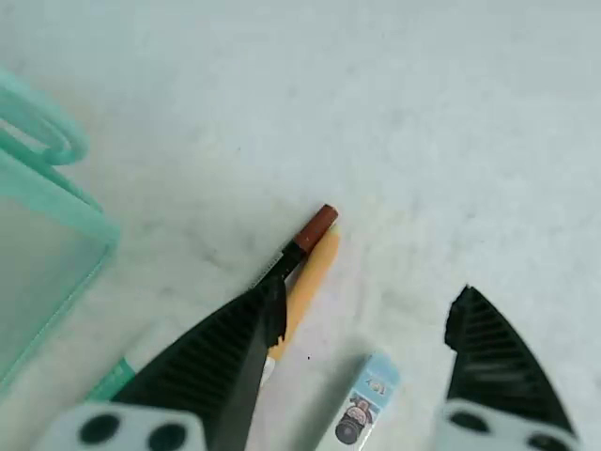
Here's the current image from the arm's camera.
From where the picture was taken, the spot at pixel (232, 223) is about 21.7 cm away.
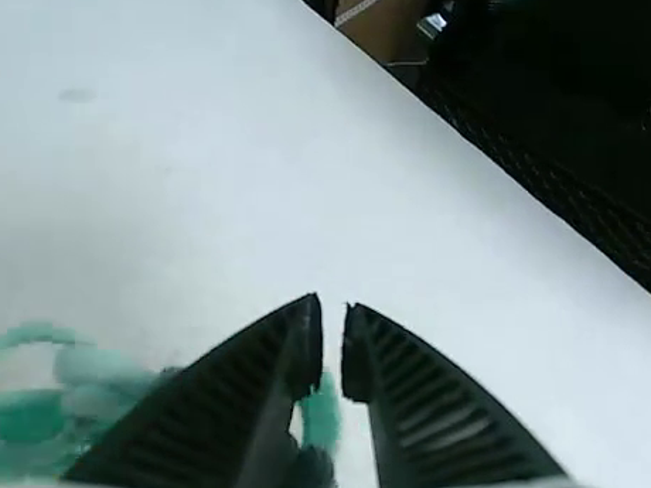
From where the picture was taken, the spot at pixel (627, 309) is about 44.1 cm away.
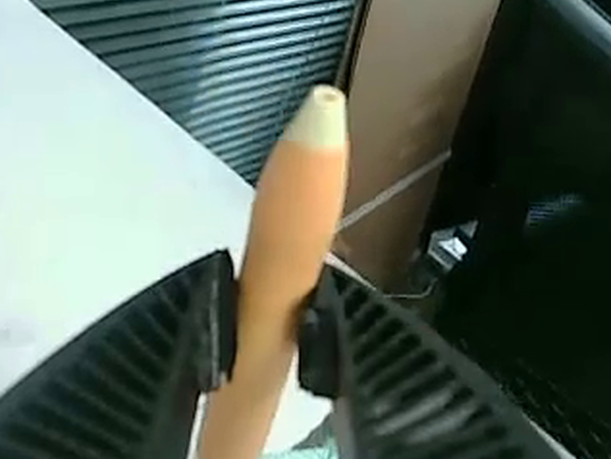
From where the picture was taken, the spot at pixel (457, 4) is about 128.4 cm away.
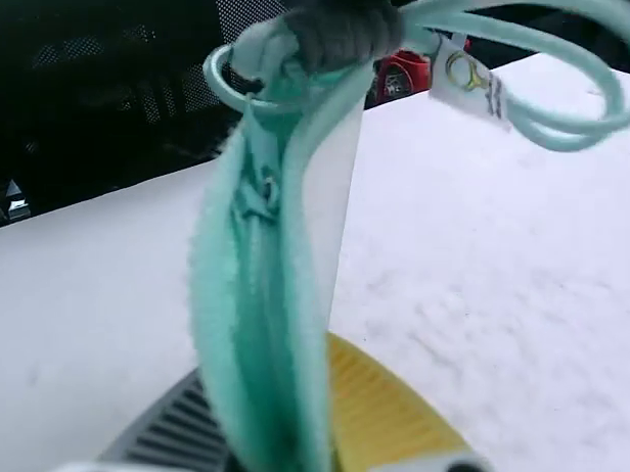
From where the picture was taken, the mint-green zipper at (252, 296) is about 12.9 cm away.
